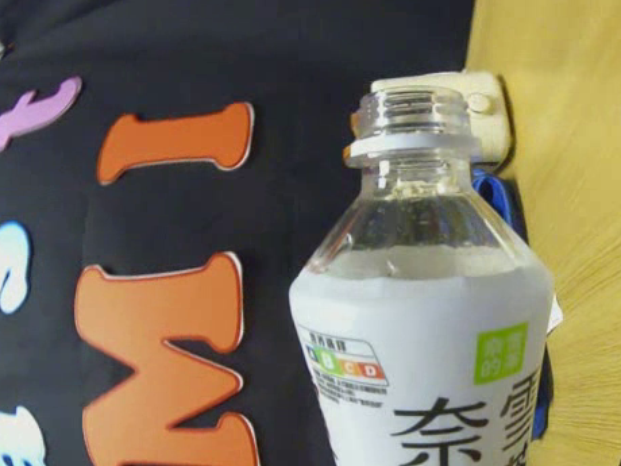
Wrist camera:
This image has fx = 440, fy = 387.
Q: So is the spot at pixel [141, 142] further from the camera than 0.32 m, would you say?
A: Yep
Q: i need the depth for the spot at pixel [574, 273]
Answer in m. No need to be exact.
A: 0.32
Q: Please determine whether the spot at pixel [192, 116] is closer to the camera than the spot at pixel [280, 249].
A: Nope
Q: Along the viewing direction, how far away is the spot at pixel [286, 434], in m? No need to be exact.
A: 0.52
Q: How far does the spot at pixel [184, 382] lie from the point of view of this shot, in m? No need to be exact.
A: 0.57
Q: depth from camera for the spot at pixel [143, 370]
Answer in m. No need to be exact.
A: 0.58
